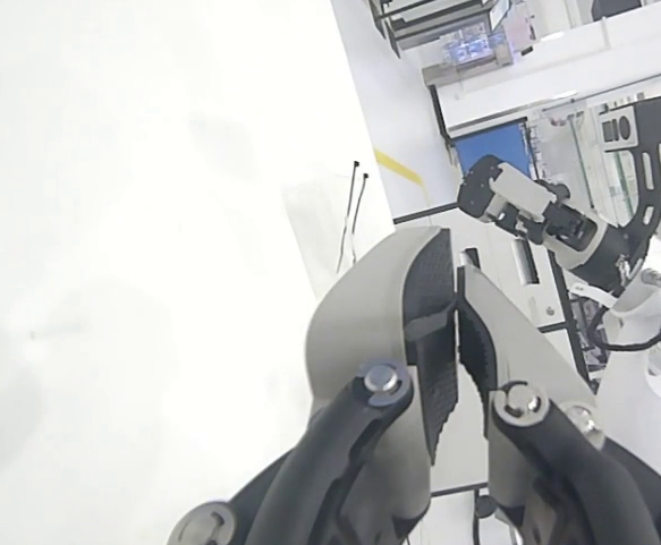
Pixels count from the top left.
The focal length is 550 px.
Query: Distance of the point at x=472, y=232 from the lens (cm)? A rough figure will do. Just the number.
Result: 111
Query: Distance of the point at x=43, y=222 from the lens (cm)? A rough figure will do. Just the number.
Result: 23
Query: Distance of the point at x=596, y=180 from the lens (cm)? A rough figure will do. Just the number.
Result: 475
